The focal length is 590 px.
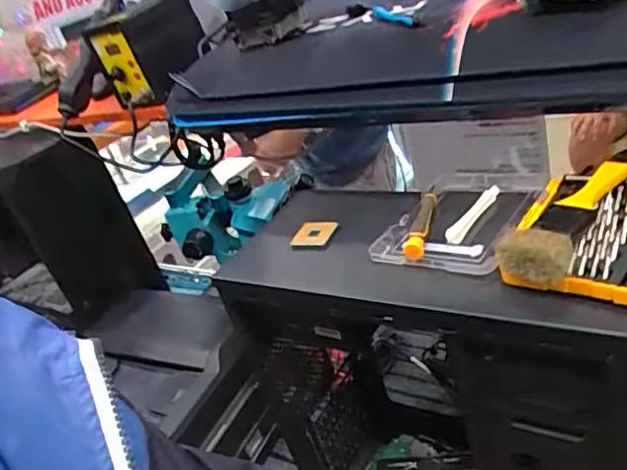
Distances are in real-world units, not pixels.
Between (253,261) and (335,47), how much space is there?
0.305m

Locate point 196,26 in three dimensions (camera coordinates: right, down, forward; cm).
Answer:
(-22.0, -39.2, 109.6)

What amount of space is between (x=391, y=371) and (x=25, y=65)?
1.599 meters

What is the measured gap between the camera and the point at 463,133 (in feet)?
2.990

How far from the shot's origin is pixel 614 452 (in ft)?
1.518

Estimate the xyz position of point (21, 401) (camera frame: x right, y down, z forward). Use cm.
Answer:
(-11.4, 6.5, 22.9)

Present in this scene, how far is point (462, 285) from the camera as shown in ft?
1.533

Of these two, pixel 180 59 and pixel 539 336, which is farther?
pixel 180 59

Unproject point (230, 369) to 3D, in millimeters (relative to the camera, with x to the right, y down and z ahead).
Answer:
(-120, 196, 851)

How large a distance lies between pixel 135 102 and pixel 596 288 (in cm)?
81.5

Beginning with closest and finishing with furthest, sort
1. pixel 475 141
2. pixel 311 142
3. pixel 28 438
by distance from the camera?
pixel 28 438
pixel 475 141
pixel 311 142

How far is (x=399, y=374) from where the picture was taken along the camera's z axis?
100.8cm

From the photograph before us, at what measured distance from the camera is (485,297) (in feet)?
1.465

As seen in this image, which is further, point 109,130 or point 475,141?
point 109,130

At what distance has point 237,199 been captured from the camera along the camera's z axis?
3.610 ft

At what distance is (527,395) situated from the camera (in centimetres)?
46.9

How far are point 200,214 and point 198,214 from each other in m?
0.012

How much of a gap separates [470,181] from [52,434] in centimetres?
48.5

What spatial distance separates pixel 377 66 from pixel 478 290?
0.982ft

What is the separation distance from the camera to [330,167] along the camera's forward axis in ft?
6.169

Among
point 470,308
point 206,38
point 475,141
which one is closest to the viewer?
point 470,308

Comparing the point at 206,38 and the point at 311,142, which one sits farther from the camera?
the point at 311,142

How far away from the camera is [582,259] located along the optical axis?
42.7cm
